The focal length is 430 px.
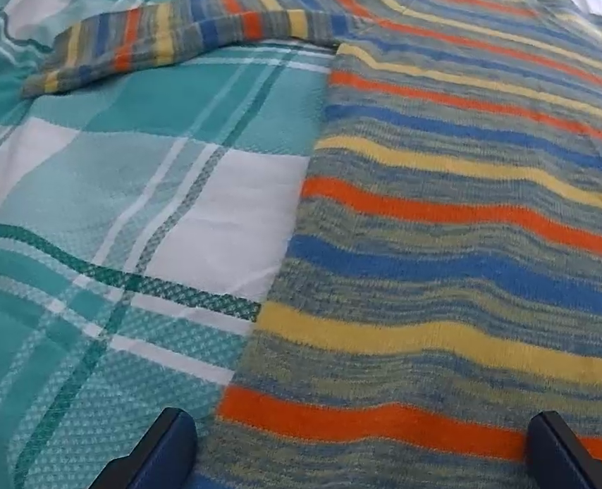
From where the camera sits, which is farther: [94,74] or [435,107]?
[94,74]

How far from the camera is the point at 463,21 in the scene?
259 mm

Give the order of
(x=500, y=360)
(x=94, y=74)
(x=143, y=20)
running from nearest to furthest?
(x=500, y=360) → (x=94, y=74) → (x=143, y=20)

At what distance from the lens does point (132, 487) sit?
0.074m

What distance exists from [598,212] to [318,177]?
4.52 inches

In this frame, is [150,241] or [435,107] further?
[435,107]

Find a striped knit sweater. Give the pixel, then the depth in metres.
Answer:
(540, 264), 0.133 metres

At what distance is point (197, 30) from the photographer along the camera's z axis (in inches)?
9.69

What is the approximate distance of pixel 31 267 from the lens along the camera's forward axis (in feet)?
0.485

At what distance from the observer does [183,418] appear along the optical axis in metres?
0.103

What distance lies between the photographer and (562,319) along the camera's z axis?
120 mm

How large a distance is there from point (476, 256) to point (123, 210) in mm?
135

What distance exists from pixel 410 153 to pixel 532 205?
0.176 ft

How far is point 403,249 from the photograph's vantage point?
0.467 ft

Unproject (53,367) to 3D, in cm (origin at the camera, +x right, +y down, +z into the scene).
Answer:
(-8.0, 3.6, 11.8)

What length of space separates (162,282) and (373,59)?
6.41 inches

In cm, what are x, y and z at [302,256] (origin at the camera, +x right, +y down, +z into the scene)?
(0.1, 0.4, 14.2)

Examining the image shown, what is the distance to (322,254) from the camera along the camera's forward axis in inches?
5.60
